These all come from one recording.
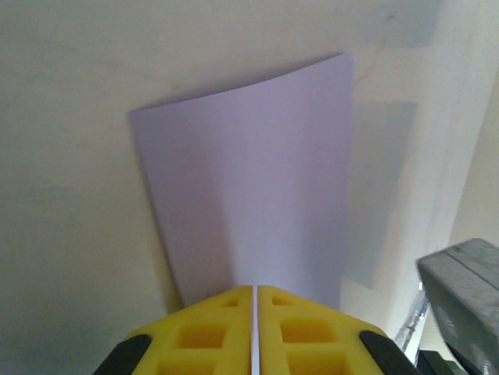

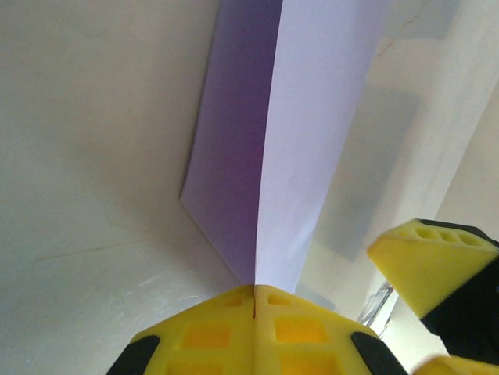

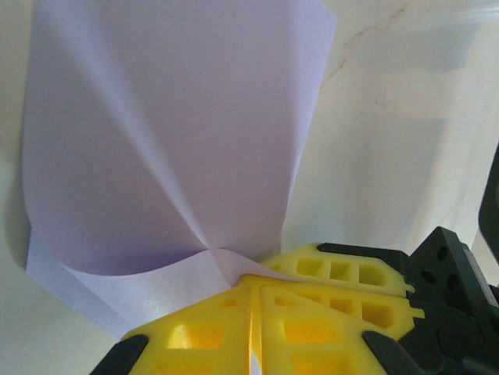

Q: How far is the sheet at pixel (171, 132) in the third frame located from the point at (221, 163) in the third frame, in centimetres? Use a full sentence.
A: A straight line from the sheet at pixel (171, 132) in the third frame to the point at (221, 163) in the third frame would be 2.3 cm long.
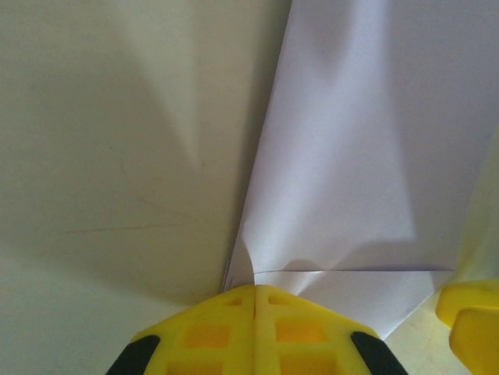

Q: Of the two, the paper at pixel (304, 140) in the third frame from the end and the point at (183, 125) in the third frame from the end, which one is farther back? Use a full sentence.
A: When the paper at pixel (304, 140) in the third frame from the end and the point at (183, 125) in the third frame from the end are compared by camera distance, the farther is the paper at pixel (304, 140) in the third frame from the end.
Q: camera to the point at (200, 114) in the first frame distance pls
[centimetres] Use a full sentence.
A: The distance between the lens and the point at (200, 114) in the first frame is 7.4 cm.
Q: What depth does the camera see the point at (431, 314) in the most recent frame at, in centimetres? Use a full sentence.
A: The z-distance from the camera to the point at (431, 314) in the most recent frame is 13.1 cm.
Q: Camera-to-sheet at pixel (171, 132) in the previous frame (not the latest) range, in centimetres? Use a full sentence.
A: Measured from the camera, the sheet at pixel (171, 132) in the previous frame (not the latest) is 9.3 cm away.
